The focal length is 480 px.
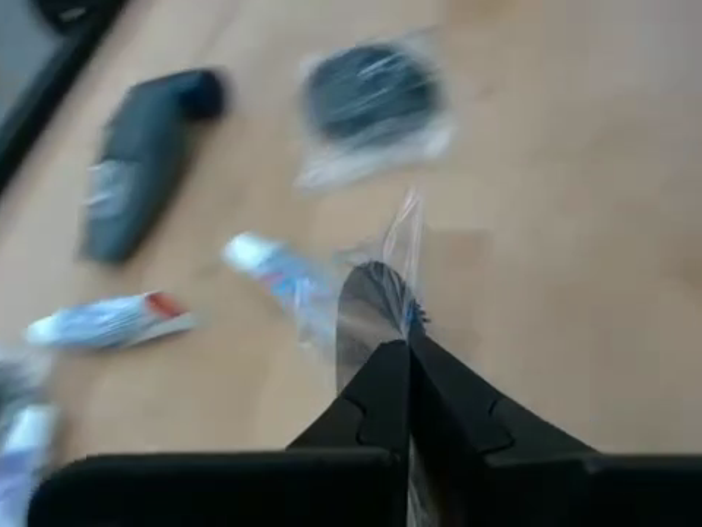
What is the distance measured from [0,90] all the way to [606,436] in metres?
2.92

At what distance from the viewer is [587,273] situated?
8.12 inches

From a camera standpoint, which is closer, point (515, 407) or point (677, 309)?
point (515, 407)

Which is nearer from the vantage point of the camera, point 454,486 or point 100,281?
point 454,486

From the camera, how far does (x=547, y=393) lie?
0.19 meters

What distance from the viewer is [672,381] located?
0.582ft

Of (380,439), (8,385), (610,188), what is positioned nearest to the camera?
(380,439)

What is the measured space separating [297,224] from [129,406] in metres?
0.13

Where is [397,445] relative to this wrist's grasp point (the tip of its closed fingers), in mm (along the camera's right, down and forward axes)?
(-6, 3, -48)

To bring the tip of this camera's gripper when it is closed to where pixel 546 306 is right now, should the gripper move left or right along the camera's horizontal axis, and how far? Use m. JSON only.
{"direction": "right", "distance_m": 0.073}

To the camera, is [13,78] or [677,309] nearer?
[677,309]

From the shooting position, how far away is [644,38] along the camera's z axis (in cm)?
25.9

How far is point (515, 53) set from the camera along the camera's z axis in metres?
0.28

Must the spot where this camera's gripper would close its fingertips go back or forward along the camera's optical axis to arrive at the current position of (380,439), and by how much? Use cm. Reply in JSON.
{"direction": "back", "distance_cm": 4.7}

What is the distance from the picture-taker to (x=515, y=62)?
277mm

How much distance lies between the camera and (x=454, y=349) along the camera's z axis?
0.678 feet

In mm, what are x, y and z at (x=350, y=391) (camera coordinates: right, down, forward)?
(0, 21, 77)

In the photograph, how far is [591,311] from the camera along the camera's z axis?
0.649 ft

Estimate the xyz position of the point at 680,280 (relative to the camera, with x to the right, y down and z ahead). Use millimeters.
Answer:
(137, 7, 193)

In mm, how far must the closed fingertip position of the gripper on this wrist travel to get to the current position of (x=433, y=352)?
15

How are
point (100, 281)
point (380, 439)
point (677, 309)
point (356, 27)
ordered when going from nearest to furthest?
1. point (380, 439)
2. point (677, 309)
3. point (100, 281)
4. point (356, 27)

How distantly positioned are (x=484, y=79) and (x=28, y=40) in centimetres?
295.9

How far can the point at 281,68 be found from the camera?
33.5cm

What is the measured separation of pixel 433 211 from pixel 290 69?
0.16m

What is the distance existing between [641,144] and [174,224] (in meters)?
0.26

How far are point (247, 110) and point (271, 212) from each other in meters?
0.09

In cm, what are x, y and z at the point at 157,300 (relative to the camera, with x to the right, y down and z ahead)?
(-10.3, 2.0, 25.4)
